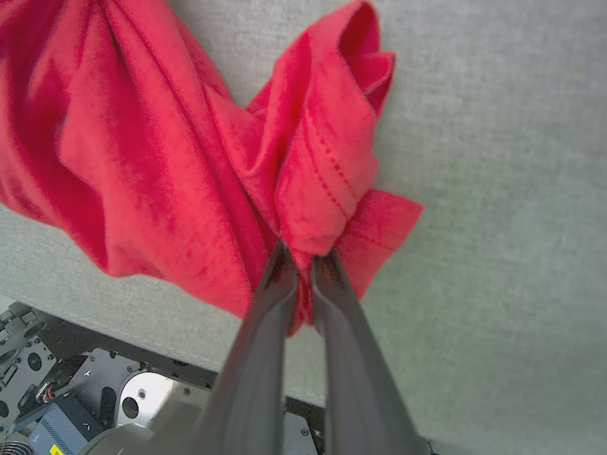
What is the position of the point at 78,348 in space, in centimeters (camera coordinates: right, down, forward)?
(-30.9, 16.6, 40.8)

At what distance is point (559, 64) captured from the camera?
0.094m

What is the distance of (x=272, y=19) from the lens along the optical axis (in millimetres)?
109

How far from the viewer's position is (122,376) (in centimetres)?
39.9

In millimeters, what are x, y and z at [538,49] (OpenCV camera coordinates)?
(75, -57, 95)

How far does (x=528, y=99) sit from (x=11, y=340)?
579mm

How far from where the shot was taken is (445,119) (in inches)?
4.10

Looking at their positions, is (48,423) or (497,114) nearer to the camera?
(497,114)

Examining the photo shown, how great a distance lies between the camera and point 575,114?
0.313 feet

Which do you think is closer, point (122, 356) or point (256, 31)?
point (256, 31)

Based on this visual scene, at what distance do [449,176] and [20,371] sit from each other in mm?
559

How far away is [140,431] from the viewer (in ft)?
1.033

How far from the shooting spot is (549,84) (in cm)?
9.6

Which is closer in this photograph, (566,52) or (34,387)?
(566,52)

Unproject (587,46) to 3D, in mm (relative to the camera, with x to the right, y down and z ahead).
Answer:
(89, -57, 92)

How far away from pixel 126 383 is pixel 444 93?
47.8 centimetres

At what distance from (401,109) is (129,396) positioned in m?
0.462

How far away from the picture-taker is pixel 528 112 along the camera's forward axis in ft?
0.322

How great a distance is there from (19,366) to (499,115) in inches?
22.80

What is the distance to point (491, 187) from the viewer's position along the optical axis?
0.334 ft

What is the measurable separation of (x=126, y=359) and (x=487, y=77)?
47.3 centimetres
